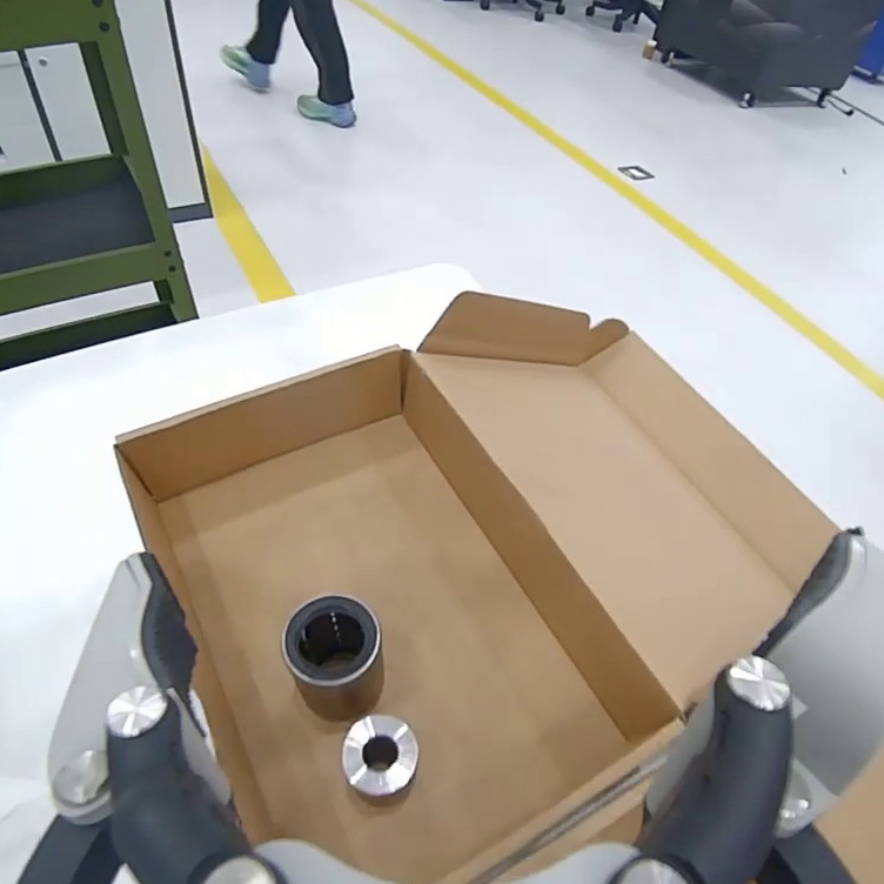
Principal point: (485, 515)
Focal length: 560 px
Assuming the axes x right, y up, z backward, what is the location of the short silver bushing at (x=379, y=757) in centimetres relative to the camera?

(-4.8, -12.8, -28.9)

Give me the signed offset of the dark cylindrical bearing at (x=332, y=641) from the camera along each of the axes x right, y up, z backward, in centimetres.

(-7.9, -7.4, -31.6)

